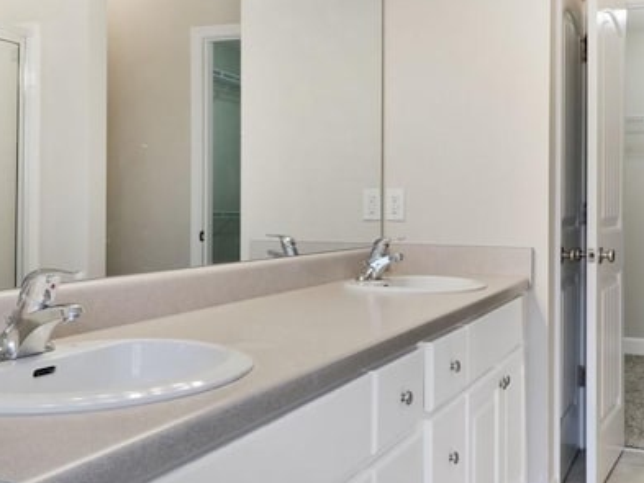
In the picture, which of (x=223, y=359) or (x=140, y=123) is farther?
(x=140, y=123)

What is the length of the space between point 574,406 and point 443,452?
5.52 feet

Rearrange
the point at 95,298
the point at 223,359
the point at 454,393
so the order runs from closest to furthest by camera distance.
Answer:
the point at 223,359 → the point at 95,298 → the point at 454,393

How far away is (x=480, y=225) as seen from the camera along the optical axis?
258 centimetres

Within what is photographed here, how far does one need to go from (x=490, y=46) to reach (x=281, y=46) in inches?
30.2

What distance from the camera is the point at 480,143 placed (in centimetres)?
257

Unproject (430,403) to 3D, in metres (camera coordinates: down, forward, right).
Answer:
(0.34, 1.60, 0.23)

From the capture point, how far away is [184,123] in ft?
5.84

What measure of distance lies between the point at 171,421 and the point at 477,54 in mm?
2051

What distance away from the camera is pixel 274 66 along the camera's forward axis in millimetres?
2179

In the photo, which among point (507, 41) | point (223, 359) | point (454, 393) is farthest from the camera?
point (507, 41)

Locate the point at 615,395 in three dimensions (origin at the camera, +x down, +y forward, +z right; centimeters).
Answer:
(62, 305, 118)

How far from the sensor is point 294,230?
88.9 inches

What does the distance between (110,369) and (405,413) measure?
0.56 meters

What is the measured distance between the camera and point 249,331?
142 cm

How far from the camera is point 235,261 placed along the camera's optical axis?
1943mm

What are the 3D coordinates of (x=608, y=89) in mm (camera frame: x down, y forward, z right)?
(-579, 2864, 1089)

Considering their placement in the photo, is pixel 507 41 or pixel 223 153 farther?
pixel 507 41

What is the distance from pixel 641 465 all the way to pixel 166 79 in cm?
249

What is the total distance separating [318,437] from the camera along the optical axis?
1.14m

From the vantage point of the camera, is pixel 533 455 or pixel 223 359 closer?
pixel 223 359

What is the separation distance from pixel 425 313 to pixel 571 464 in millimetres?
1814

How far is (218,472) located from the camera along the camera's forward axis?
91 centimetres
